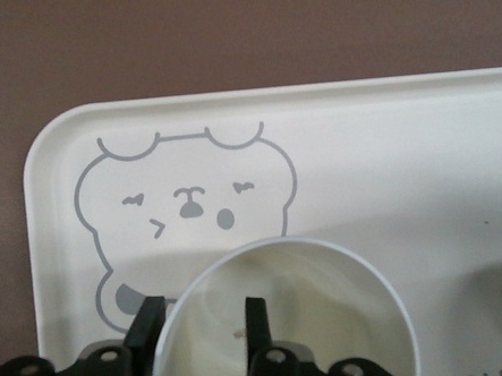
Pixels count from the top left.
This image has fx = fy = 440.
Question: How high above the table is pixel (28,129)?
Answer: About 0.000 m.

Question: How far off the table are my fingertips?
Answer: About 0.039 m.

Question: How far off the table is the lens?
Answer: About 0.208 m.

